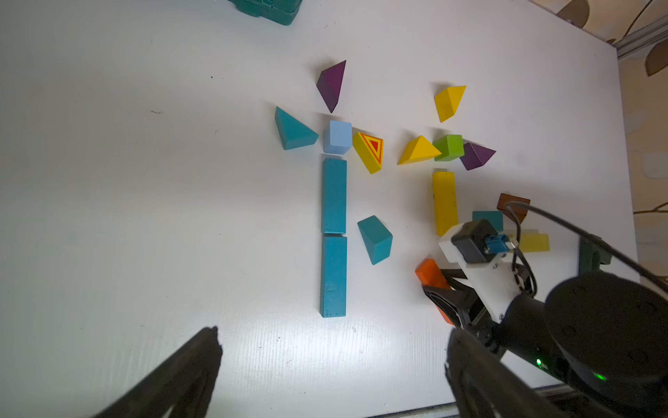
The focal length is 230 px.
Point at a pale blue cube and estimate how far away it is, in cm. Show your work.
Location: (337, 138)
Opposite edges: (323, 137), (352, 138)
Size in the image = √((352 - 323)² + (138 - 137)²) = 29 px
Physical size ≈ 3.5 cm
Depth = focal length · physical size / size in the image = 230 · 3.5 / 29 = 27.8 cm
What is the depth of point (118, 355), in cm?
22.3
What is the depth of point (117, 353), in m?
0.22
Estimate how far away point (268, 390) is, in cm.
26.0
